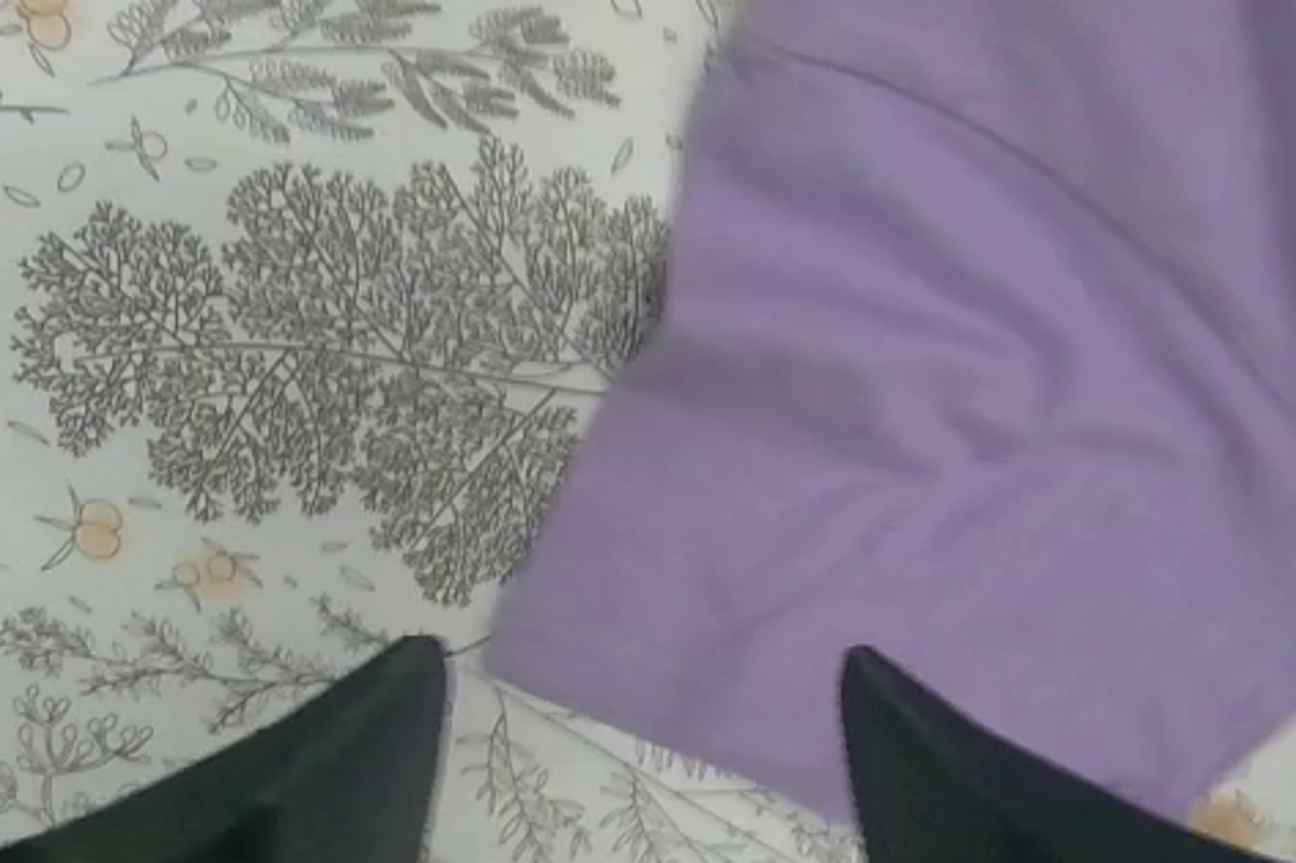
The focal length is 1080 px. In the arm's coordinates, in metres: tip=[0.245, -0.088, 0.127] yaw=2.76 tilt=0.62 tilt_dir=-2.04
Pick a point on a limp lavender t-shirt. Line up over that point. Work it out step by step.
Limp lavender t-shirt: pixel (1089, 373)
Going straight down, the gripper lands at: (611, 492)
Gap right in the picture ≈ 0.111 m
Gap up in the picture ≈ 0.029 m
Picture right, in the arm's axes = (cos(yaw), sin(yaw)) = (cos(2.76), sin(2.76)) = (-0.928, 0.372)
Picture up, in the arm's axes = (-sin(yaw), cos(yaw)) = (-0.372, -0.928)
Move = gap right × picture right + gap up × picture up = 0.111 × (-0.928, 0.372) + 0.029 × (-0.372, -0.928) = (-0.114, 0.014) m
New position = tip + move = (0.245, -0.088) + (-0.114, 0.014) = (0.131, -0.074) m
Distance to move = √((-0.114)² + 0.014²) = 0.115 m
Lined up before moving (within 0.02 m)? 0.115 ≥ 0.02, so no
